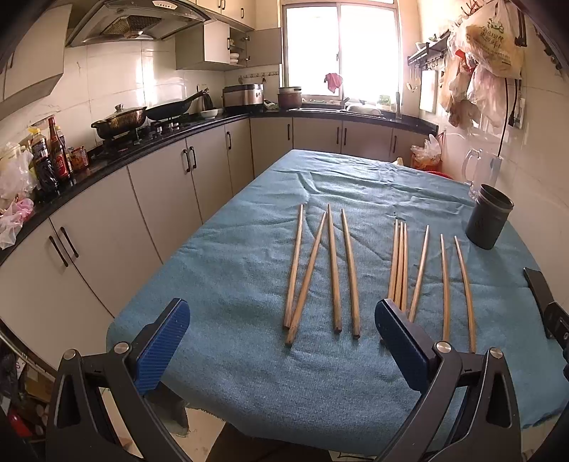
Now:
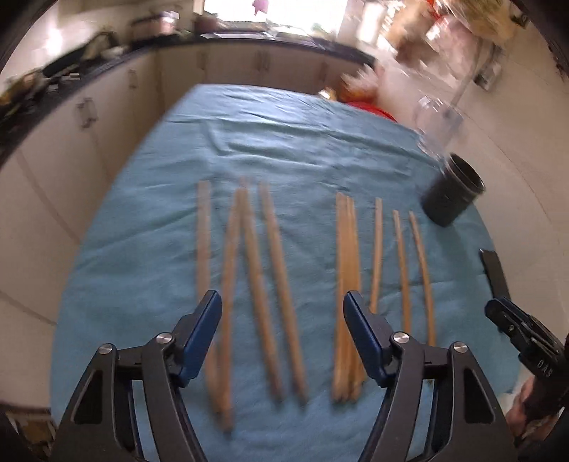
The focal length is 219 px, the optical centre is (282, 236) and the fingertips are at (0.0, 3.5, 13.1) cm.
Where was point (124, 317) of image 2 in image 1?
[231, 264]
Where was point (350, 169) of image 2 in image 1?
[407, 208]
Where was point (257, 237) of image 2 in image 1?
[336, 237]
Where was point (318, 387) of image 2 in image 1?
[369, 331]
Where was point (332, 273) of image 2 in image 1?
[387, 263]
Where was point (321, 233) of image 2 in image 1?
[381, 240]
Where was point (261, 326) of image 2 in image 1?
[331, 283]
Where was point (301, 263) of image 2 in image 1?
[365, 254]
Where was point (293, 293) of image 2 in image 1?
[358, 269]
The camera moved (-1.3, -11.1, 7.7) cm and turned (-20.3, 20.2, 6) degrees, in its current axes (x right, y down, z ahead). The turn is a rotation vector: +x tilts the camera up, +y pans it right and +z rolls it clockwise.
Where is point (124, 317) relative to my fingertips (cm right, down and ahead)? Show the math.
Match in image 1: (231, 264)
Lens distortion: too large to triangulate
Depth by eye ≈ 14.4 cm
Right of the camera ≈ -13.8 cm
Down from the camera ≈ 7.0 cm
From the fingertips = (right, down, depth) - fingertips = (-13.8, 7.0, 14.4) - (0.0, 3.5, 13.1) = (-13.8, 3.5, 1.3) cm
Between the fingers? no
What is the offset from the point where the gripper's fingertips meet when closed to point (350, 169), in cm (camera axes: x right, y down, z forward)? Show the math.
Match in image 1: (407, 208)
Lens distortion: large, but it mostly cancels out here
Without the rotation = (407, 208) rotated by (20.3, -20.2, -6) degrees = (319, 121)
Disparity in y = 121 - 169 = -48 px
Pixels from centre = 121 - 236 = -115 px
Depth = (focal length * move down - pixels from centre * move ahead) / disparity = (219 * (-11.1) - (-115) * 7.7) / (-48) = (-2430.9 - (-885.5)) / (-48) = -1545.4 / (-48) = 32.2 cm
Right of the camera ≈ 10.6 cm
Down from the camera ≈ -10.6 cm
From the fingertips = (right, down, depth) - fingertips = (10.6, -10.6, 32.2) - (0.0, 3.5, 13.1) = (10.6, -14.1, 19.1) cm
Between the fingers? no
